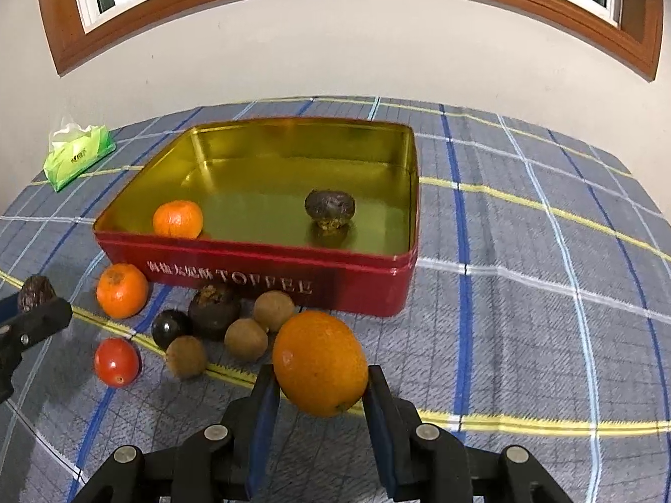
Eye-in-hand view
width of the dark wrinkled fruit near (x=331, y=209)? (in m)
0.035
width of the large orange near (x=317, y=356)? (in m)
0.031
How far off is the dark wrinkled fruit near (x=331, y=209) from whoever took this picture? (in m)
0.211
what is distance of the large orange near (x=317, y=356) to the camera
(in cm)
10.1
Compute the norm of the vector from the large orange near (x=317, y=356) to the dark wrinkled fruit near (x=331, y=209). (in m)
0.137
